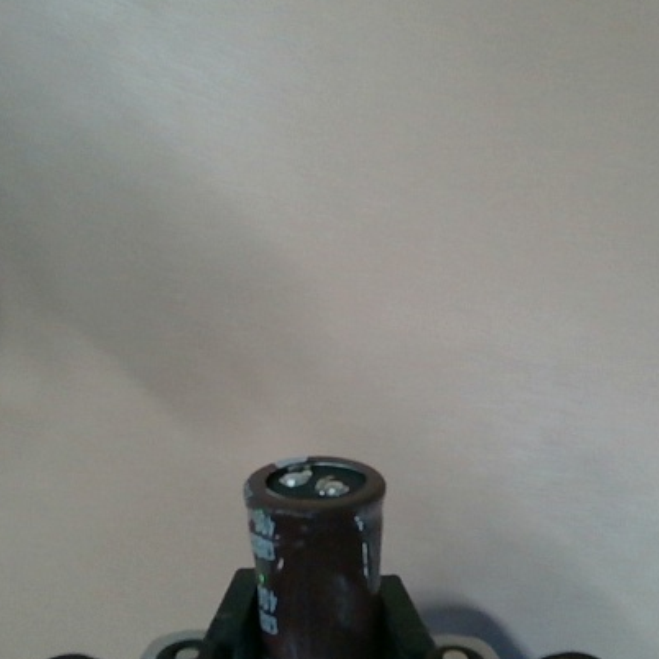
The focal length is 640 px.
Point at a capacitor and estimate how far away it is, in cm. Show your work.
Position in the image: (313, 620)
Endpoints: (258, 613), (382, 613)
Apparent size = 382 - 258 = 124 px
Real size ≈ 2.7 cm
Distance = focal length × real size / apparent size = 640 × 2.7 / 124 = 13.9 cm
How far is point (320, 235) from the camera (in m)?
0.246
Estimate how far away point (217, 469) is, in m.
0.265
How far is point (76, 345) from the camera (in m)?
0.252
